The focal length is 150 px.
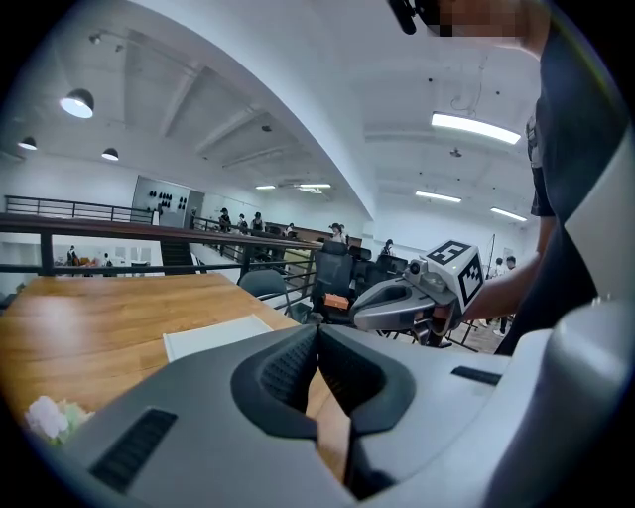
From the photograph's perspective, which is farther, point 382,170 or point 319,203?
point 319,203

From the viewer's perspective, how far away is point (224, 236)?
0.965 m

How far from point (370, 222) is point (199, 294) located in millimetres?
5961

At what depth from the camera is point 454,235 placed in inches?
172.78

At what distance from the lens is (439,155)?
267.1 centimetres

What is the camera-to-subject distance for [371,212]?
15.766 ft

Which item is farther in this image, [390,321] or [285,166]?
[285,166]

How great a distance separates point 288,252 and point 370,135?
3359 millimetres

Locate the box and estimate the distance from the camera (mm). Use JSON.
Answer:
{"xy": [213, 335], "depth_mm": 289}

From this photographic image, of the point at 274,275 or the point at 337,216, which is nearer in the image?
the point at 274,275

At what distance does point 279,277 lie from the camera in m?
1.213

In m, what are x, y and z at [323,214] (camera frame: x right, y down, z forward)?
(0.274, -1.638, 6.278)

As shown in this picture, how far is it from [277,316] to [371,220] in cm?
552.0

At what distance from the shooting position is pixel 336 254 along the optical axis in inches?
77.56

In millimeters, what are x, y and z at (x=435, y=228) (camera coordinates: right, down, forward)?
(4372, -909, 4720)

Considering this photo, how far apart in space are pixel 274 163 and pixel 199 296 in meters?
5.959

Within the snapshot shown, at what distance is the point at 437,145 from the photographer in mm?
2370

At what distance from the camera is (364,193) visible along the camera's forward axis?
368.7 centimetres
